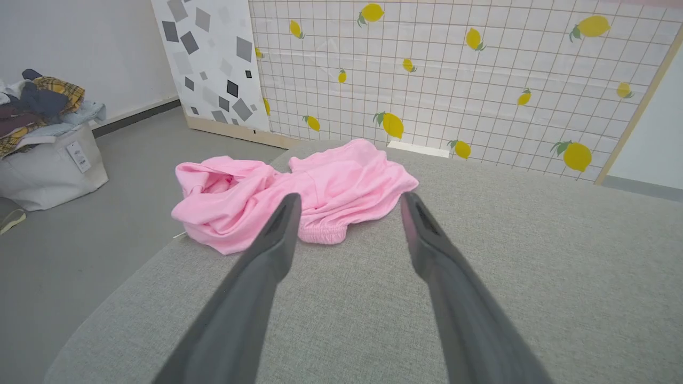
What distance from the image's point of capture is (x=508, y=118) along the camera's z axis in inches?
32.77

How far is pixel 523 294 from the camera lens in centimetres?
23.5

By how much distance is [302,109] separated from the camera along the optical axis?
44.18 inches

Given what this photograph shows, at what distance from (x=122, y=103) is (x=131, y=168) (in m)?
0.573

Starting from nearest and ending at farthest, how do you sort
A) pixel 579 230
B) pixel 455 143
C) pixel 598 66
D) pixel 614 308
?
1. pixel 614 308
2. pixel 579 230
3. pixel 598 66
4. pixel 455 143

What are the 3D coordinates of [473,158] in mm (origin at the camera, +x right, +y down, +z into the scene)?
(485, -88, 936)

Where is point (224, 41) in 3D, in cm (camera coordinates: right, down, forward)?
(-46.9, -58.3, 107.6)

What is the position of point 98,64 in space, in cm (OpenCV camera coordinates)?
(-126.0, -62.4, 133.4)

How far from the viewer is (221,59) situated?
1.127m

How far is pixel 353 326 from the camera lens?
8.65 inches

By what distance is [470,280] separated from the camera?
78 mm

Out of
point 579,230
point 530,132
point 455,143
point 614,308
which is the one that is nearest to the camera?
point 614,308

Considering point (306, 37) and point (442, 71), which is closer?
point (442, 71)

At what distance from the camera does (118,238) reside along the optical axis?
0.852m

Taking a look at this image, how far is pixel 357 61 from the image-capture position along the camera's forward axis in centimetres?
92.7

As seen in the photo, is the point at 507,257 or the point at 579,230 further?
the point at 579,230

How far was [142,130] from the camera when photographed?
155.1 cm

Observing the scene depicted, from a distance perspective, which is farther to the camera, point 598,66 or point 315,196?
point 598,66

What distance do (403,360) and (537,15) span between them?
0.898 meters

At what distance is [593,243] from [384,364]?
27.7 cm

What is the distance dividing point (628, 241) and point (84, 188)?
1533mm

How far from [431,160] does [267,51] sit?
34.20 inches

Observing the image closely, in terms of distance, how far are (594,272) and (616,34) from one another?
0.756 metres
